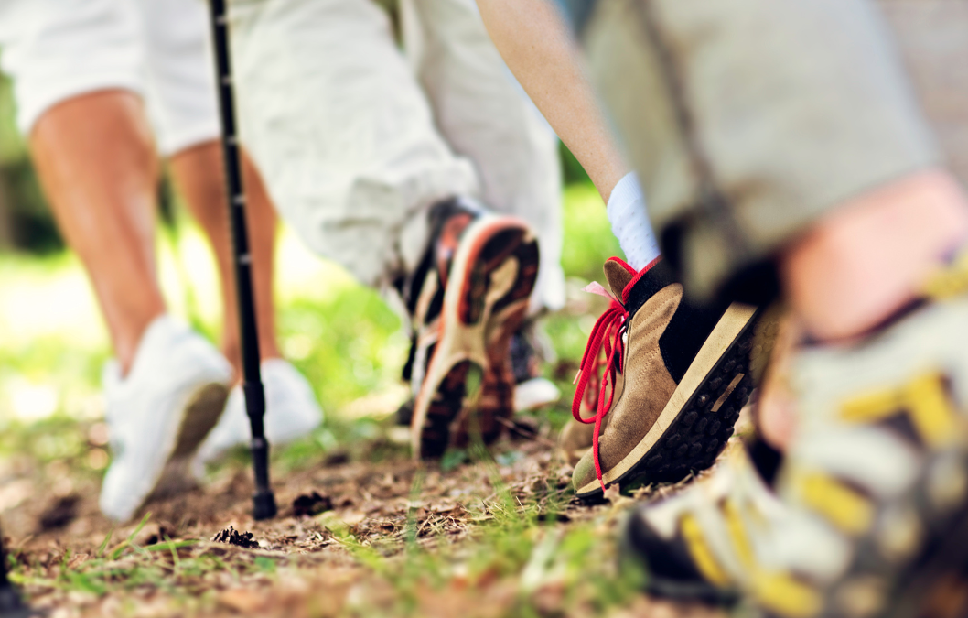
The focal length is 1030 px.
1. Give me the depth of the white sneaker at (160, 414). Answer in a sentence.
As far as I can tell, the white sneaker at (160, 414) is 121cm from the camera.
